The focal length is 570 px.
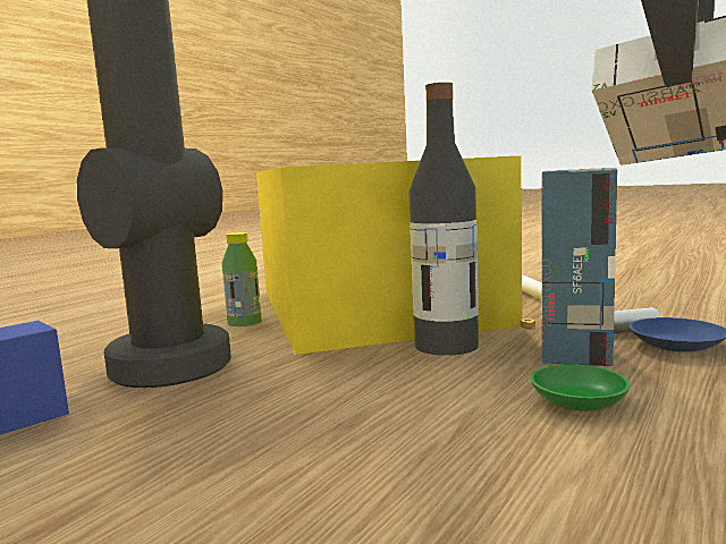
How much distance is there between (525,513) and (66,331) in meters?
0.740

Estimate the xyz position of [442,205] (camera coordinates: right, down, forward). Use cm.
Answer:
(8.7, -7.2, 61.7)

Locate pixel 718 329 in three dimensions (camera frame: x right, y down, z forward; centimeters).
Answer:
(39.5, 6.4, 63.3)

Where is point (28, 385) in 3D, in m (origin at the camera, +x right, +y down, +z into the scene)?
(-0.298, 0.102, 0.509)

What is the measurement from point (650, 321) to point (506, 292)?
170mm

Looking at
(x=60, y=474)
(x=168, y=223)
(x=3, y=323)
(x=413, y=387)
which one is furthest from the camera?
(x=3, y=323)

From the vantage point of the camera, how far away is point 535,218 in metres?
2.257

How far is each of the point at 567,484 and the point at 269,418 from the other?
25.1 centimetres

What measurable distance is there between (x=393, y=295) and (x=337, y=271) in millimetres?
76

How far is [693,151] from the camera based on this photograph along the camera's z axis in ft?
1.090

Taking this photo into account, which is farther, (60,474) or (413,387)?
(413,387)

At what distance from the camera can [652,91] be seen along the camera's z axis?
0.299 m

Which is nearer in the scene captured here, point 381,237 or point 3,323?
point 381,237

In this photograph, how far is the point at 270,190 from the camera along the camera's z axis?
790 mm

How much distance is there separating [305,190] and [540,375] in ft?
1.059

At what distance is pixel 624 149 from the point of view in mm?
344

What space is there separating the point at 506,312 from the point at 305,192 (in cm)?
30.3

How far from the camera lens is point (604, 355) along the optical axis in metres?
0.584

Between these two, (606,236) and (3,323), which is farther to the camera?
(3,323)

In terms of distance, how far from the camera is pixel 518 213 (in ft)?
2.373

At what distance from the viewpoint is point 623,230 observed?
1708 mm

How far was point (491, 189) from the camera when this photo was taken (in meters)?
0.709

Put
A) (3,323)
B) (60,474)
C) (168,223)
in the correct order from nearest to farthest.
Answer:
(60,474), (168,223), (3,323)
